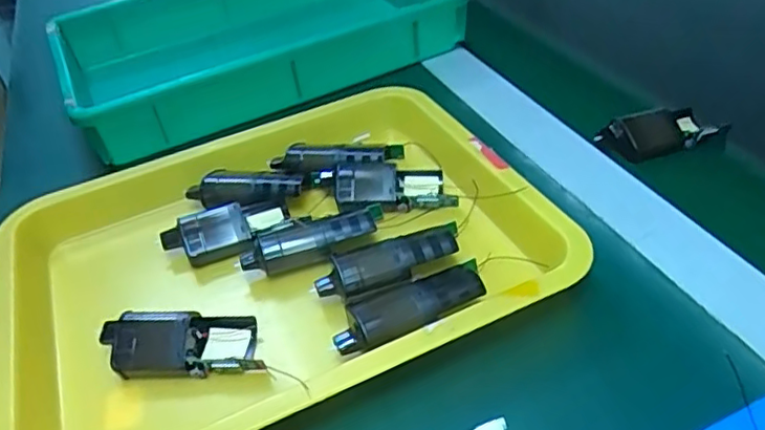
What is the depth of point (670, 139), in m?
0.48
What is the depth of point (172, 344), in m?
0.36
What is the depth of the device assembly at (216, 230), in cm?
43.6
